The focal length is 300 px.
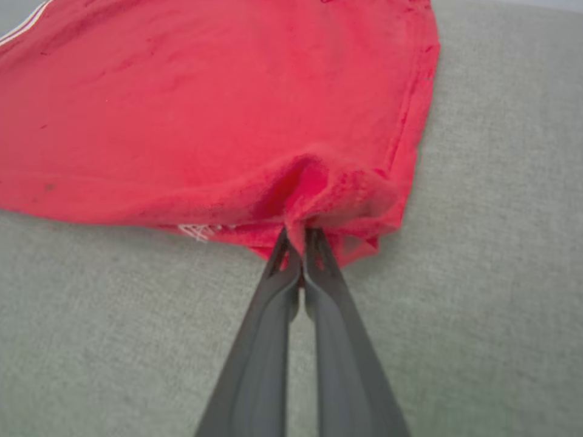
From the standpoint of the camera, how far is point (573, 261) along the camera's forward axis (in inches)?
5.15

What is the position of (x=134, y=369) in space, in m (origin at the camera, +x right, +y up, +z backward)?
(-0.072, -0.070, -0.137)

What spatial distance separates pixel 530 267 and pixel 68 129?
30.1 centimetres

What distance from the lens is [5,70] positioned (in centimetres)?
27.8

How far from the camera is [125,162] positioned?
19.3cm

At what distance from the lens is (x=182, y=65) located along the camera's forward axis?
0.234m

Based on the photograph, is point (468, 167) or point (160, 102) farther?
point (160, 102)

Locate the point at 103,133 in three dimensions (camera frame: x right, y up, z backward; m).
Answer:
(-0.133, 0.061, -0.210)

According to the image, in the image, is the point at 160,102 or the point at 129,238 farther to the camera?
the point at 160,102

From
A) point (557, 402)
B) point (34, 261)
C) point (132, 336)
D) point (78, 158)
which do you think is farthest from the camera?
point (78, 158)

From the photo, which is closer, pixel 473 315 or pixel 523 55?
pixel 473 315

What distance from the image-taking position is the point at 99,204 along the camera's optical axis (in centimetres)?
17.8

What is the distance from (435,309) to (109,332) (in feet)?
0.506

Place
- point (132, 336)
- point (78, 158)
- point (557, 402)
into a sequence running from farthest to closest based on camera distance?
point (78, 158) > point (132, 336) > point (557, 402)

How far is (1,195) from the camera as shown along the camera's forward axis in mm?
192

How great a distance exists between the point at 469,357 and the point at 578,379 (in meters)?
0.043

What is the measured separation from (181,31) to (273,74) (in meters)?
0.113

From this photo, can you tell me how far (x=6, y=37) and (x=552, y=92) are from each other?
51.0 centimetres

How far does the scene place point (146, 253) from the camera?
15.9 cm

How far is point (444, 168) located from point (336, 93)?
0.276 feet

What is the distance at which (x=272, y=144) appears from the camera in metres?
0.182

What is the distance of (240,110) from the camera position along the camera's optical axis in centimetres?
20.2

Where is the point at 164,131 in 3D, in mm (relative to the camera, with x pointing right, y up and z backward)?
(-87, 59, -203)
